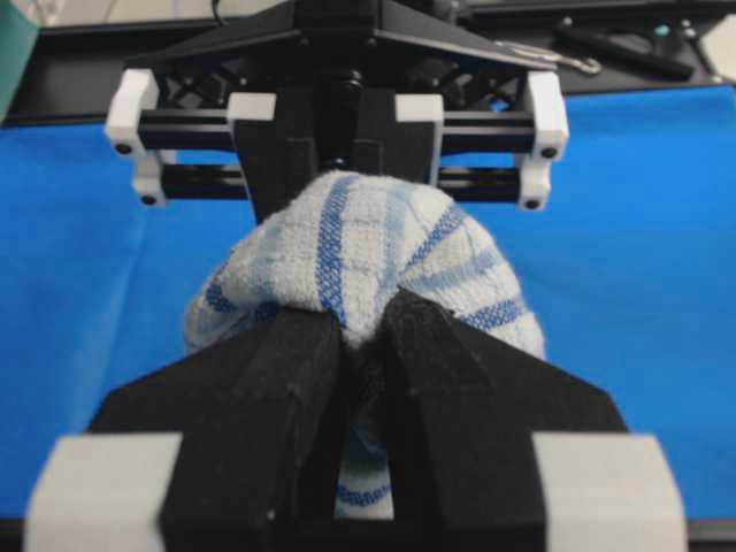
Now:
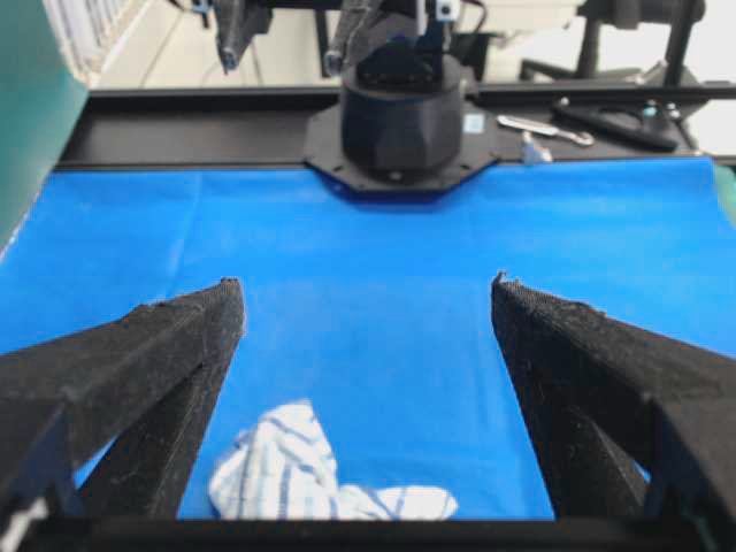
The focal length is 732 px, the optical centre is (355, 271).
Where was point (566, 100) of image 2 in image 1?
[569, 20]
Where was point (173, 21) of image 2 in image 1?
out of view
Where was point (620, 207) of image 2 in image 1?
[631, 147]
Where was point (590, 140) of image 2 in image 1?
[596, 68]
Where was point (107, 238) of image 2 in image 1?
[64, 204]
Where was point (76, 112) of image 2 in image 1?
[26, 52]
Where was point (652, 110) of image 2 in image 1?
[665, 29]
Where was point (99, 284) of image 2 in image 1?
[57, 259]
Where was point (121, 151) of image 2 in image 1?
[77, 98]
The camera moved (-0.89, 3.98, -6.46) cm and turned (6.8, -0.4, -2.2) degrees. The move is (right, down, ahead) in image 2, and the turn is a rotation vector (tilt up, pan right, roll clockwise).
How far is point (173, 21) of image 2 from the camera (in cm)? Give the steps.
In image 1: out of view, so can't triangulate
Estimated depth ≈ 332.5 cm
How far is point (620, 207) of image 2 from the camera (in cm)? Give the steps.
In image 1: (631, 147)
Lens distortion: small
Without the rotation = (631, 147) rotated by (-6.8, 0.4, 2.2) degrees = (636, 245)
Parallax in y = 245 − 207 = 38 px
Pixels from centre = 245 − 271 = -26 px
Depth = (focal length × move down − pixels from centre × move ahead) ÷ parallax = (732 × 3.98 − (-26) × (-6.46)) ÷ 38 = (2913.36 − 167.96) ÷ 38 = 2745.4 ÷ 38 = 72.2 cm
